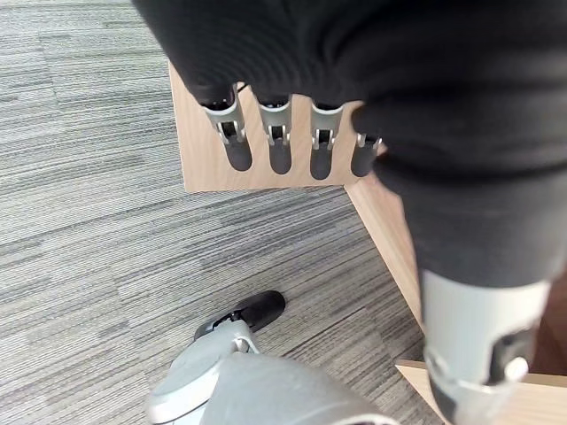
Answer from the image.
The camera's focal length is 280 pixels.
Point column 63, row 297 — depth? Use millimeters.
496 millimeters, roughly.
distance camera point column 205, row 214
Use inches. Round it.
23 inches or so.
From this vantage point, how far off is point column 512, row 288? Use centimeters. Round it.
It's roughly 7 centimeters from the lens.
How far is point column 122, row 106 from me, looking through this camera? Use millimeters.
I'd say 639 millimeters.
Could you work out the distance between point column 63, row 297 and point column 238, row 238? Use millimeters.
Estimated: 317 millimeters.
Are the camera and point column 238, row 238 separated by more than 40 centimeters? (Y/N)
Y
